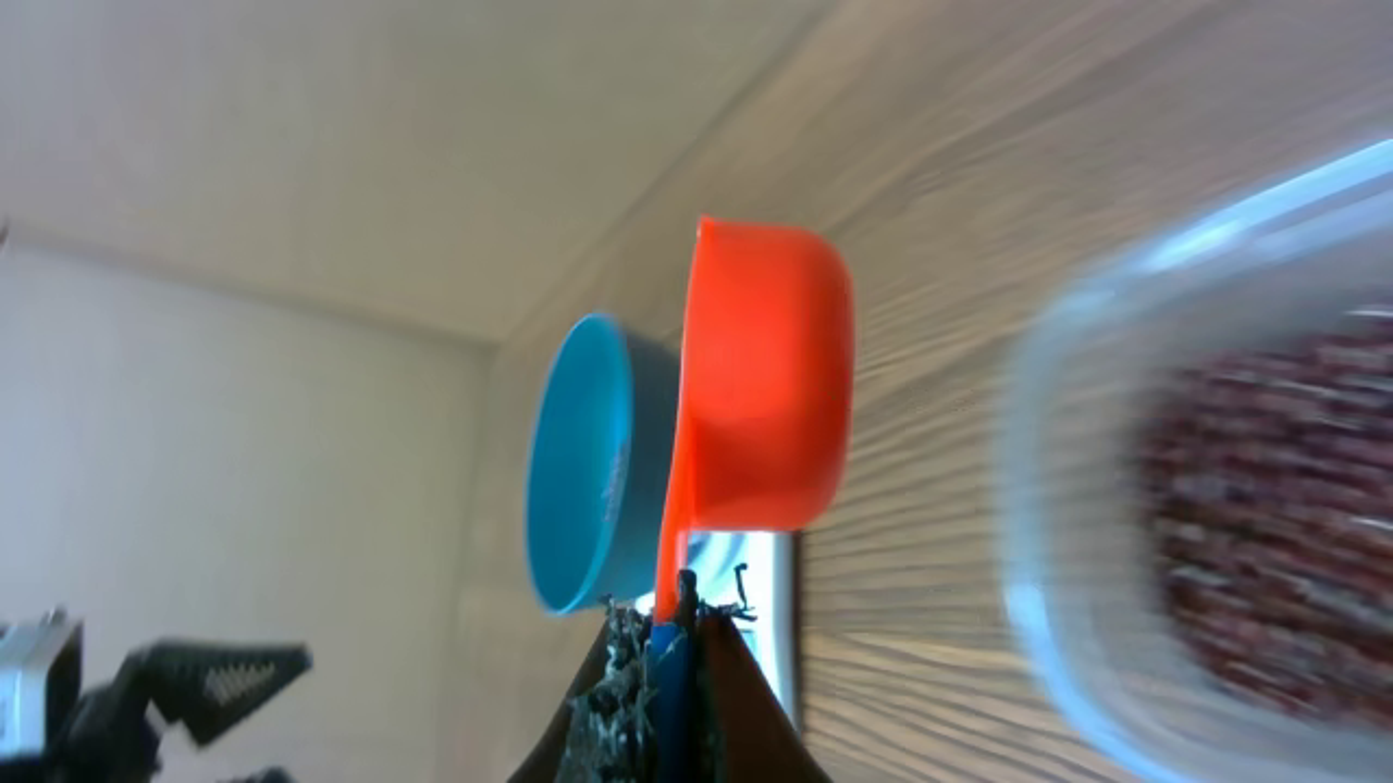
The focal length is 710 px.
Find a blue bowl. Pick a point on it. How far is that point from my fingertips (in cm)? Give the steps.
Where the fingertips would meet: pixel (689, 647), depth ≈ 9.5 cm
Blue bowl: pixel (606, 416), depth ≈ 47.1 cm
Forward = object depth - fingertip depth = 47.1 - 9.5 = 37.6 cm
Right of the fingertips ≈ -5.6 cm
Down from the fingertips ≈ -1.6 cm
Distance = √(forward² + right² + down²) = √(37.6² + (-5.6)² + (-1.6)²) = 38.0 cm
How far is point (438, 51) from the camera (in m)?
0.516
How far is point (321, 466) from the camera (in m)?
1.021
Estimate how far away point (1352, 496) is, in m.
0.153
